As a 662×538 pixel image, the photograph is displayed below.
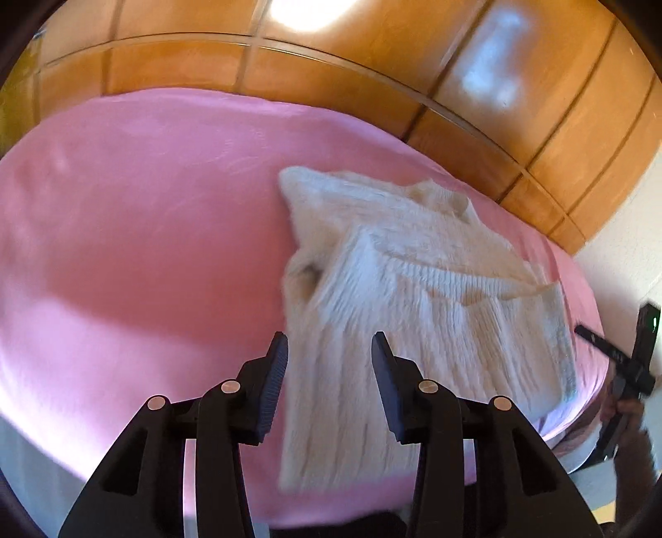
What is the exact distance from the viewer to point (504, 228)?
46.8cm

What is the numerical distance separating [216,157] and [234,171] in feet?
0.116

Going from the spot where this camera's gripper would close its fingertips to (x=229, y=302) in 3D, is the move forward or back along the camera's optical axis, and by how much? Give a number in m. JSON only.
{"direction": "forward", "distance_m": 0.039}

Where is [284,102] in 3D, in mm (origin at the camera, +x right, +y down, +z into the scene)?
(-94, -348, 419)

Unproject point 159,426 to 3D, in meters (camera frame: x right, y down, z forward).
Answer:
(-0.053, 0.046, 0.055)

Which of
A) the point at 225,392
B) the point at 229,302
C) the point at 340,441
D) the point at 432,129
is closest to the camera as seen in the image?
the point at 225,392

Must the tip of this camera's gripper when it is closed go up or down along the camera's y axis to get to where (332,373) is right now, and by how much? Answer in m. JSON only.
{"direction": "down", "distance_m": 0.027}

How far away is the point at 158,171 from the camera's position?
0.207m

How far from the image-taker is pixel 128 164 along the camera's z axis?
7.74 inches

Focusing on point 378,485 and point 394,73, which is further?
point 394,73

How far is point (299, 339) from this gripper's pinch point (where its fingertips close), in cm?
3.8

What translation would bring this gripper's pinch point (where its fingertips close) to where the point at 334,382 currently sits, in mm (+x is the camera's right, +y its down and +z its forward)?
(2, 33, 23)

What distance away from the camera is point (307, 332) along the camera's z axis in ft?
0.541

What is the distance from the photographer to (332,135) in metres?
0.377

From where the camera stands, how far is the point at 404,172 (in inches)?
15.61

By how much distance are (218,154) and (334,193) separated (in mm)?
147

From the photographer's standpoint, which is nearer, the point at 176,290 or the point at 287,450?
the point at 287,450

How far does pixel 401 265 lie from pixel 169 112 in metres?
0.399

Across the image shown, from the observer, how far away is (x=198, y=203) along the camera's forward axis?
20.5cm

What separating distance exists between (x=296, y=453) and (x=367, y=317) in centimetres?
10.6

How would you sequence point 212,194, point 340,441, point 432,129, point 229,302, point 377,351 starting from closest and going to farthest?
point 377,351 < point 340,441 < point 229,302 < point 212,194 < point 432,129

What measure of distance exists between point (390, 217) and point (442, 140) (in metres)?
0.387

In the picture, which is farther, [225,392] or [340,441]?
[340,441]

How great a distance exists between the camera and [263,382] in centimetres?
8.2

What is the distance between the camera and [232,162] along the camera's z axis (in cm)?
25.2

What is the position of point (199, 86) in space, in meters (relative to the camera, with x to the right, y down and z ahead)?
(-0.269, -0.387, 0.359)

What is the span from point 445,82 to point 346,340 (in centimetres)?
53.5
